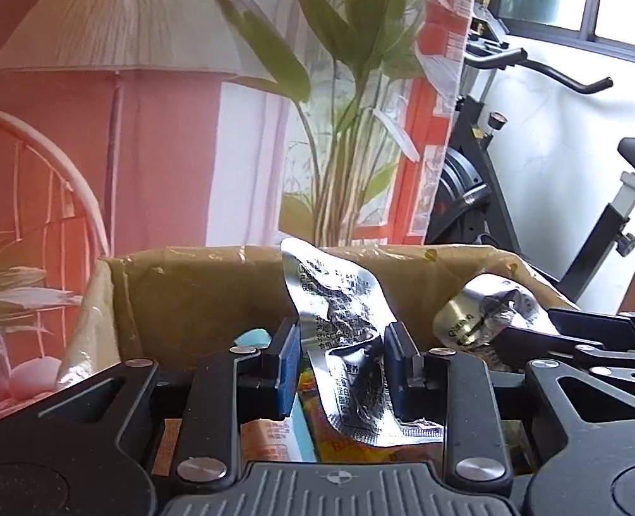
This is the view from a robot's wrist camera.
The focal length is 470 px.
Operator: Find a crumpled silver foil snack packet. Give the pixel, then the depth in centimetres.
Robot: (340, 316), 15.4 cm
